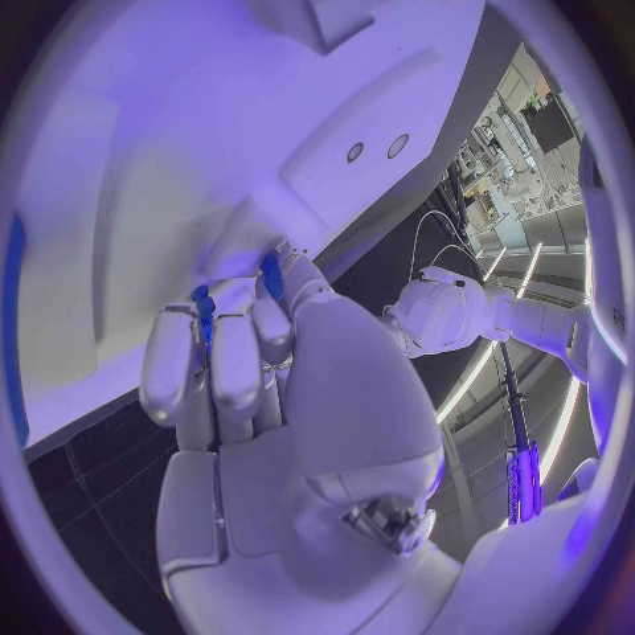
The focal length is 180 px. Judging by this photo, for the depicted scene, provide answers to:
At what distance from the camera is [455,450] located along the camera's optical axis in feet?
5.678

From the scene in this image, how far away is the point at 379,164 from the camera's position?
4.71 inches

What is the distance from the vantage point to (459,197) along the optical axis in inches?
16.87

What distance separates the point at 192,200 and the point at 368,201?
0.619 feet

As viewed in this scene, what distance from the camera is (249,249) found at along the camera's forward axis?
11.2 cm

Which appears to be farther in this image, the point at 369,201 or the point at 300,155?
the point at 369,201

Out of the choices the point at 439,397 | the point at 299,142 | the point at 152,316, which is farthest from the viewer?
the point at 439,397

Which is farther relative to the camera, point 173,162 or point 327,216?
point 327,216

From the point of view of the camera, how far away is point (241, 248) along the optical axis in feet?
0.343

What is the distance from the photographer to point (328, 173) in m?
0.096

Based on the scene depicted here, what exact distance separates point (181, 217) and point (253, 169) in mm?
37

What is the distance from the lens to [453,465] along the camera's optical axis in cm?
159.7

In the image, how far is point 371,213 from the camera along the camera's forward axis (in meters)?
0.245

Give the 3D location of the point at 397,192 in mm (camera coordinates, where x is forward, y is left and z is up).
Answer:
(234, -135, 155)

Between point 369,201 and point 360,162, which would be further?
point 369,201

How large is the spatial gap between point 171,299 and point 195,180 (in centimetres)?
7.4

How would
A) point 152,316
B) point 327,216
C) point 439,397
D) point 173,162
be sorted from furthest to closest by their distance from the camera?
point 439,397 > point 327,216 > point 152,316 > point 173,162

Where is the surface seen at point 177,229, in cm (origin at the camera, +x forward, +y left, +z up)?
(6.5, 6.1, 3.2)

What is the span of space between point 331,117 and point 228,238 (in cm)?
7.6

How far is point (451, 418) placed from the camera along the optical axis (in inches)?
86.57

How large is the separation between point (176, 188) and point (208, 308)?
0.256 feet

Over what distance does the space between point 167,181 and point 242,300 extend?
0.158 m

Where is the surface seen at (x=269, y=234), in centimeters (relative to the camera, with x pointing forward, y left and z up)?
(11.6, 2.9, 4.5)
